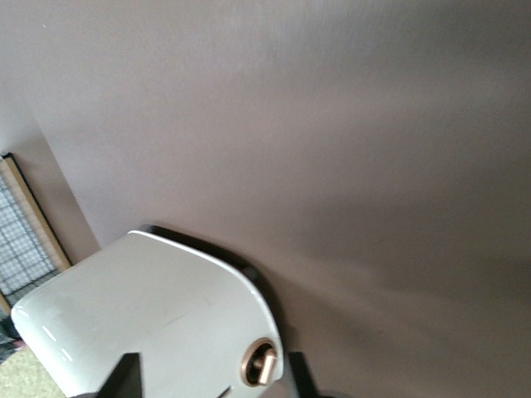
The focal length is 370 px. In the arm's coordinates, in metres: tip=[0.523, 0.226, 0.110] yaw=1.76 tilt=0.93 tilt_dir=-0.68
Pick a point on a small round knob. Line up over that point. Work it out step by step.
Small round knob: at (261, 362)
Where the gripper would land: (363, 233)
Gap right in the picture ≈ -0.037 m
Gap up in the picture ≈ -0.126 m
Picture right, in the arm's axes = (cos(yaw), sin(yaw)) = (cos(1.76), sin(1.76)) = (-0.188, 0.982)
Picture up, in the arm's axes = (-sin(yaw), cos(yaw)) = (-0.982, -0.188)
Move = gap right * picture right + gap up * picture up = -0.037 * (-0.188, 0.982) + (-0.126) * (-0.982, -0.188) = (0.131, -0.013) m
Target = tip + move = (0.523, 0.226) + (0.131, -0.013) = (0.654, 0.213) m
Distance to move = sqrt(0.131^2 + (-0.013)^2) = 0.132 m
Lined up before moving (within 0.02 m)? 0.132 >= 0.02, so no
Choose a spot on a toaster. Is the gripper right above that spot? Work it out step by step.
Toaster: at (148, 309)
Where the gripper would land: (363, 233)
Gap right in the picture ≈ -0.110 m
Gap up in the picture ≈ -0.082 m
Picture right, in the arm's axes = (cos(yaw), sin(yaw)) = (cos(1.76), sin(1.76)) = (-0.188, 0.982)
Picture up, in the arm's axes = (-sin(yaw), cos(yaw)) = (-0.982, -0.188)
Move = gap right * picture right + gap up * picture up = -0.110 * (-0.188, 0.982) + (-0.082) * (-0.982, -0.188) = (0.101, -0.093) m
Target = tip + move = (0.523, 0.226) + (0.101, -0.093) = (0.624, 0.133) m
Distance to move = sqrt(0.101^2 + (-0.093)^2) = 0.137 m
Lined up (within 0.02 m)? 0.137 >= 0.02, so no
